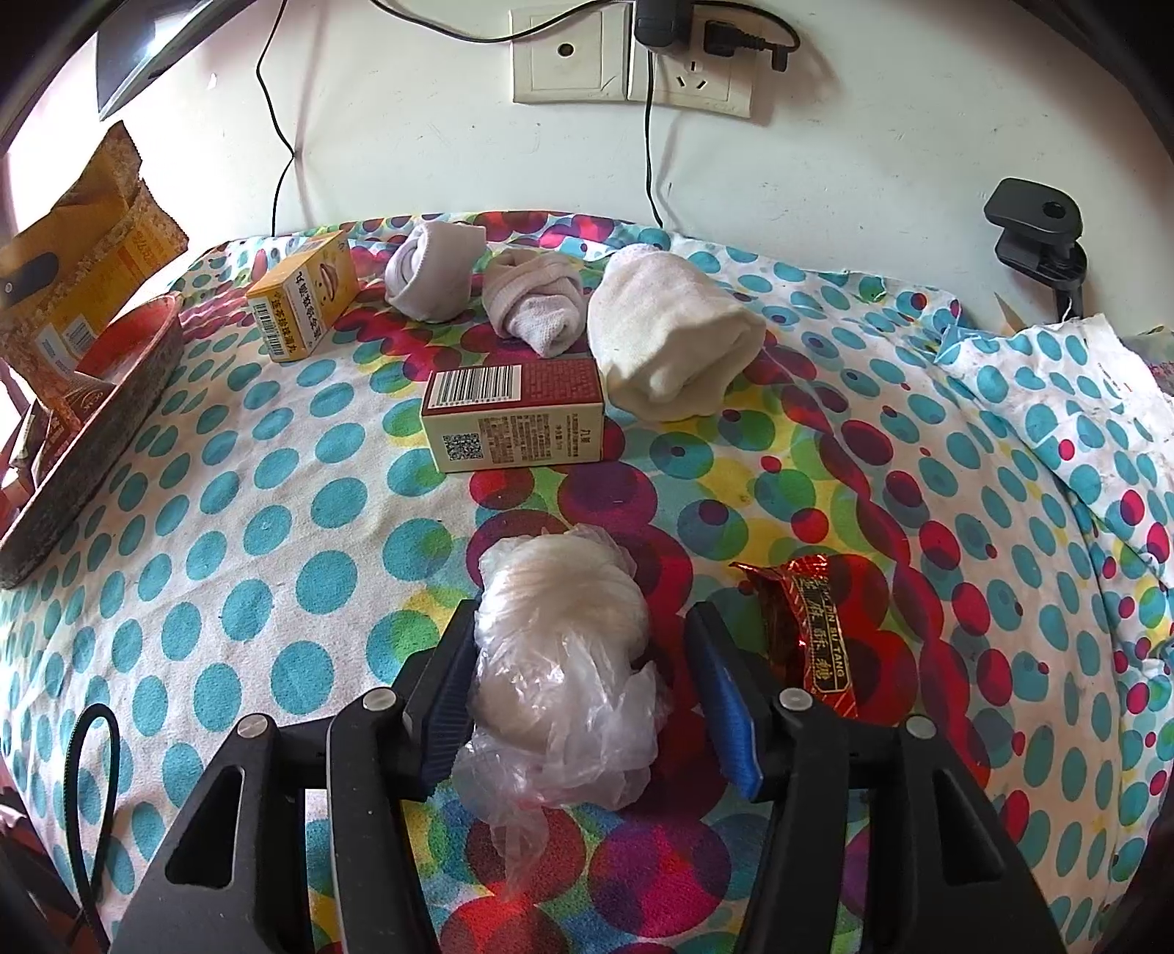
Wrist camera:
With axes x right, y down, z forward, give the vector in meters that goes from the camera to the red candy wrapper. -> 0.057, 0.036, 0.104
